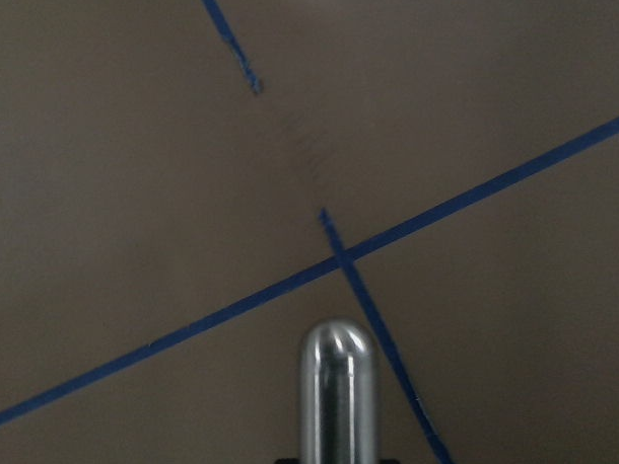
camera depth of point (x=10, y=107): 40.6 cm
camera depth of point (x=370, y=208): 34.8 cm
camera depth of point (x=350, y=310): 34.5 cm
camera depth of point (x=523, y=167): 33.4 cm
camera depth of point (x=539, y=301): 32.5 cm
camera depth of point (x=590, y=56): 33.4 cm
